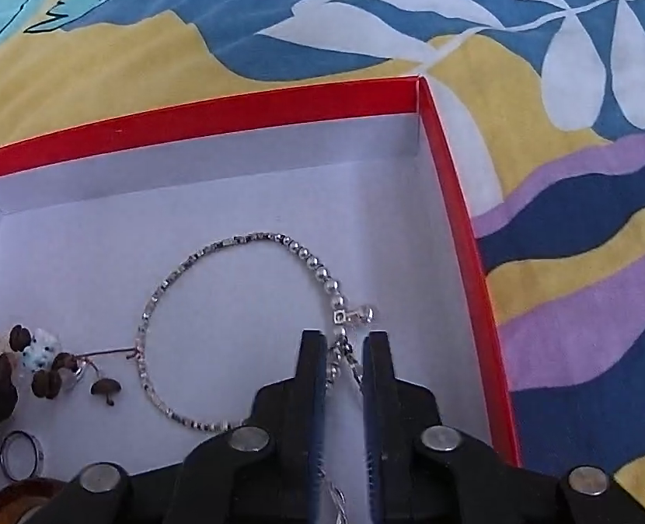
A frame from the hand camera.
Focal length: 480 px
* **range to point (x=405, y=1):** 22.1 cm
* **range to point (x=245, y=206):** 18.1 cm
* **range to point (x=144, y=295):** 16.9 cm
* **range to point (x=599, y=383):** 12.9 cm
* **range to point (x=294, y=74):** 21.1 cm
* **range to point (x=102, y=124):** 16.2 cm
